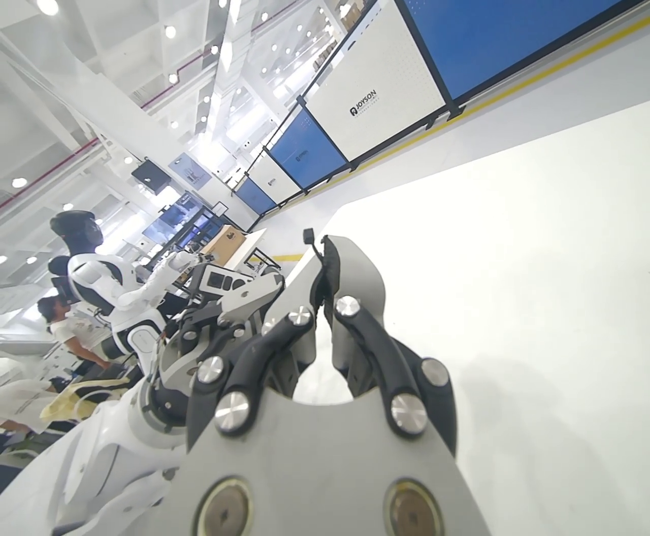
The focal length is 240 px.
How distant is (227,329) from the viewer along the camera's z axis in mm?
174

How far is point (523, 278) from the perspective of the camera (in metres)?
0.215

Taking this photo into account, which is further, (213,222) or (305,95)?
(213,222)

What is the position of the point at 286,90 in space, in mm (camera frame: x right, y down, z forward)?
(-927, -3599, 4894)

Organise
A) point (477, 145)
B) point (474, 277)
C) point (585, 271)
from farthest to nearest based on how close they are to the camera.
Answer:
point (477, 145)
point (474, 277)
point (585, 271)

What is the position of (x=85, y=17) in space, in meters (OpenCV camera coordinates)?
(-3.138, -3.079, 2.815)

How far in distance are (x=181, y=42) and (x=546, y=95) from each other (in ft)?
16.615

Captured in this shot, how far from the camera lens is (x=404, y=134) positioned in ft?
8.369

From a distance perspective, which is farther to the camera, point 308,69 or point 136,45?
point 308,69

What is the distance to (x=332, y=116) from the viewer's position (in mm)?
2838

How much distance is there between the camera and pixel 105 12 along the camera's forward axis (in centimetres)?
295.3

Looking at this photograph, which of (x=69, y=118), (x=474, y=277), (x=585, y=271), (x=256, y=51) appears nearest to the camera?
(x=585, y=271)

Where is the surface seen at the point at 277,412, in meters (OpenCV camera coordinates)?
(-0.014, 0.041, 0.060)

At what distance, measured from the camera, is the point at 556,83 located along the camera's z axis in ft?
4.595

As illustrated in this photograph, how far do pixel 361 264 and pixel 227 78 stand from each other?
5.948 meters

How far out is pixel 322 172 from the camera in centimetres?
363.2

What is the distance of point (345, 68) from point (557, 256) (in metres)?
2.900

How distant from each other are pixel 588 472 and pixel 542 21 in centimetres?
246.1

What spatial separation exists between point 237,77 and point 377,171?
13.893 feet

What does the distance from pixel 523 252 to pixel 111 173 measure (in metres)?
5.974

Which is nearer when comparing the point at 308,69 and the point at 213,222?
the point at 213,222

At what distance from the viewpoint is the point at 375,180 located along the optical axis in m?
2.395

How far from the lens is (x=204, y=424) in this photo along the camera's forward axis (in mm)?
60
